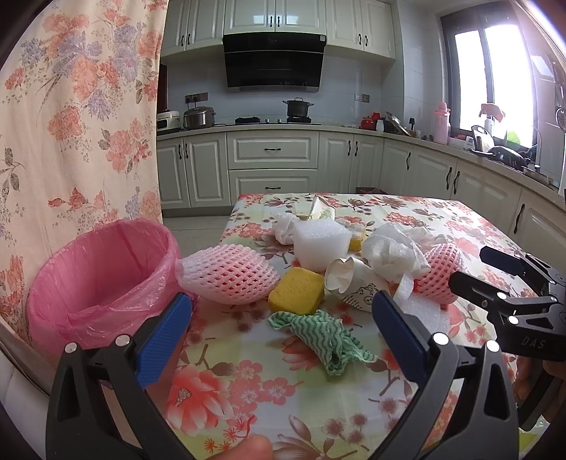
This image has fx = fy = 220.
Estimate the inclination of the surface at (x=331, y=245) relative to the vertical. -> 13 deg
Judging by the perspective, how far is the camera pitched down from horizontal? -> 28 deg
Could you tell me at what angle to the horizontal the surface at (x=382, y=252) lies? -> 57 deg
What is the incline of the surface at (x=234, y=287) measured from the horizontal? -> 76 deg
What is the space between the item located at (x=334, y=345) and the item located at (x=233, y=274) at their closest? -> 32 millimetres
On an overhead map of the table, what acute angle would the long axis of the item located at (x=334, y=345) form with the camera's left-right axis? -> 43 deg
